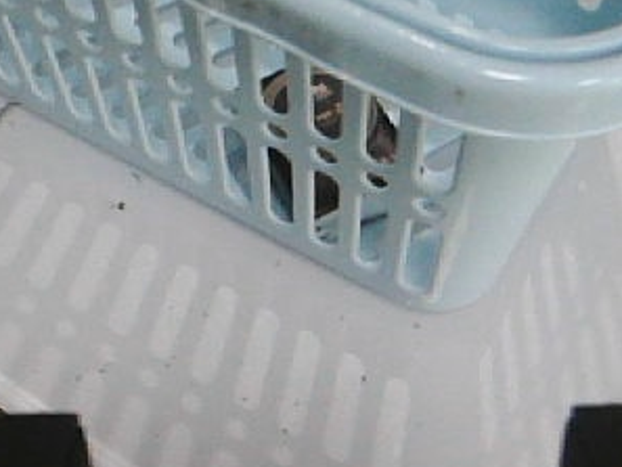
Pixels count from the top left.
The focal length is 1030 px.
> How far do you reckon the surface at (x=451, y=398) is from the surface at (x=539, y=130)?
A. 6.8 inches
B. 3.3 inches
A
> How far do you reckon the surface at (x=543, y=59) is from the surface at (x=472, y=463)?
A. 4.0 inches
B. 7.5 inches
B
> How far do you reckon the surface at (x=388, y=74) is from the surface at (x=63, y=304)?
A. 11.8 inches
B. 8.3 inches
B
> I need to know which is nearer the camera, the surface at (x=388, y=74) or the surface at (x=271, y=338).
A. the surface at (x=271, y=338)
B. the surface at (x=388, y=74)
B
